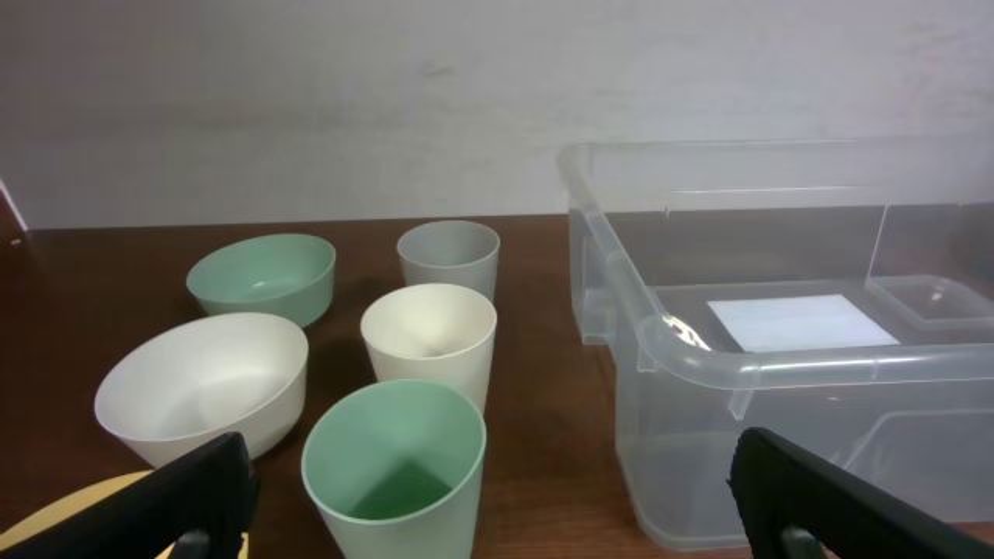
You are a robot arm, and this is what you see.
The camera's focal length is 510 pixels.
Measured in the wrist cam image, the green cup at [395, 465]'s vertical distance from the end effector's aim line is 13.2 cm down.
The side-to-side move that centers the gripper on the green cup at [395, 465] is 5.4 cm to the left.
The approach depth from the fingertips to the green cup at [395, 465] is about 12.4 cm.
